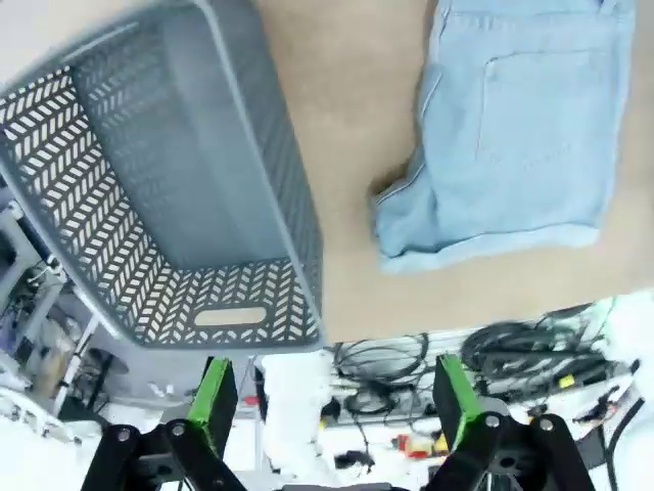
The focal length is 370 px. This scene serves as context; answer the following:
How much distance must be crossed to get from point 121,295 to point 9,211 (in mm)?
1935

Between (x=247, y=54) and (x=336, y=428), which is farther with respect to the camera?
(x=336, y=428)

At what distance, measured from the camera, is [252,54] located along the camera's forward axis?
22.9cm

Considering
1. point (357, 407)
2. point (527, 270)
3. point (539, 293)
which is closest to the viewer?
point (527, 270)

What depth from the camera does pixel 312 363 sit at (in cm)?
79.9

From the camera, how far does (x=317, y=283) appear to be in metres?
0.32

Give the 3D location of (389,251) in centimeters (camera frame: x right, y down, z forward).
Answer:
(6.1, 0.4, 34.9)

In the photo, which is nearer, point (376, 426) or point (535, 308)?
point (535, 308)

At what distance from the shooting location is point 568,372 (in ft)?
2.79

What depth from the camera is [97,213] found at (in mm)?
325

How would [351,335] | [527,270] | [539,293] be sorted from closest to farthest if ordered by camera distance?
[527,270] < [539,293] < [351,335]

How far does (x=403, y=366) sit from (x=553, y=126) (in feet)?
2.31

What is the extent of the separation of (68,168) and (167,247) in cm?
16.6

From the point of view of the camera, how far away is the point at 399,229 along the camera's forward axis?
1.099 feet

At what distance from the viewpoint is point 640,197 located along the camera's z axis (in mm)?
330

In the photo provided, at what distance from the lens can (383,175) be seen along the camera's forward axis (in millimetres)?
349

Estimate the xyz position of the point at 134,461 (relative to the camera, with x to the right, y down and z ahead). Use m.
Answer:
(-0.053, 0.060, 0.080)

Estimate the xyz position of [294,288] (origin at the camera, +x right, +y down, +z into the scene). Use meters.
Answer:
(-0.032, 0.044, 0.387)

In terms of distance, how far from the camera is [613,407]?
2.795 feet

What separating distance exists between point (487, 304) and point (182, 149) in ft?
1.39

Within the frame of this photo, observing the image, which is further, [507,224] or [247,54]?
[507,224]

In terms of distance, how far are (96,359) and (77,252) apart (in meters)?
2.88

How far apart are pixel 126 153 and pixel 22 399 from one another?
1903mm
